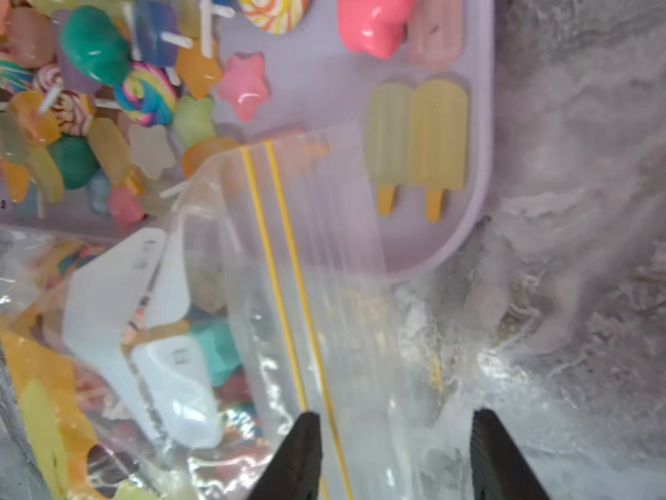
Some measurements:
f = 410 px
- Determine the lateral and vertical displacement of the end effector required to align it with the ziploc bag at (175,343) in the gripper's own frame. (Unit: meters) Use signs: + is right and down.
= (-0.053, -0.014)
- Need depth of the ziploc bag at (175,343) from the camera. (Unit: meters)
= 0.101
- Compute the left/right, up/down and forward/back components of the move to the lilac tray at (322,80), in the hand frame. (Unit: meters) Use signs: + is right and down and forward.
= (-0.022, -0.061, 0.071)
